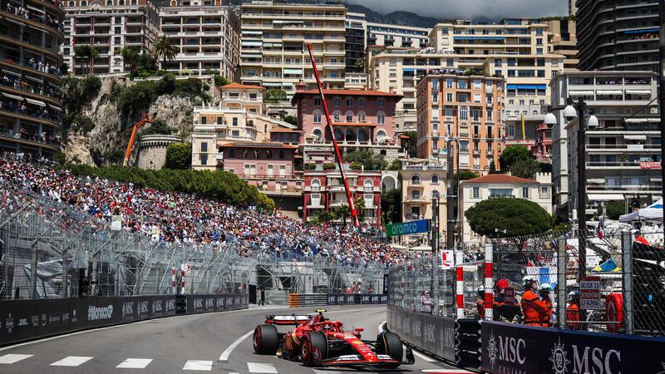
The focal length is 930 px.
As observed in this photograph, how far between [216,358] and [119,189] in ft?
151

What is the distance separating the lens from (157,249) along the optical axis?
33.7m

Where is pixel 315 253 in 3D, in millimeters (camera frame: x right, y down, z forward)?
(-1307, 5133, 71188)

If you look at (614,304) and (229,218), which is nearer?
(614,304)

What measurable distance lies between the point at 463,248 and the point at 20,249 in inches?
385

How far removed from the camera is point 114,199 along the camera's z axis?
2169 inches

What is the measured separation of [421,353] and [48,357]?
28.5 ft

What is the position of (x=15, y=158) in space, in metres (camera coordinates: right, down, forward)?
(-19.88, -1.80, 58.19)

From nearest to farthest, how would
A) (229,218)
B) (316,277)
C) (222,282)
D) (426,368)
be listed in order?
(426,368)
(222,282)
(316,277)
(229,218)

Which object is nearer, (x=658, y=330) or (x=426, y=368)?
(x=658, y=330)

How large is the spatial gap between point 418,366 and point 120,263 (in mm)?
14115

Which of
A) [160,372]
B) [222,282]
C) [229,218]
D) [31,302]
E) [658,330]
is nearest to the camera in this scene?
[658,330]

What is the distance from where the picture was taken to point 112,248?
93.6 feet

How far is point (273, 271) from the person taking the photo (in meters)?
58.3

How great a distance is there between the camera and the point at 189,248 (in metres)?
38.6

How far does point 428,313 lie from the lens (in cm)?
2123

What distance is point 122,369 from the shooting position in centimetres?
1495

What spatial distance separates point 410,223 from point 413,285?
46.7m

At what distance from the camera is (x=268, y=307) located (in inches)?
2101

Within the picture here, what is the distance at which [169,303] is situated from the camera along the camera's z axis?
3584 centimetres

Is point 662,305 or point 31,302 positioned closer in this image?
point 662,305

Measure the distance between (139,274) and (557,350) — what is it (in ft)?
69.0

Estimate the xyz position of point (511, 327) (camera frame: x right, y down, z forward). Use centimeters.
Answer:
(286, 224, 1484)
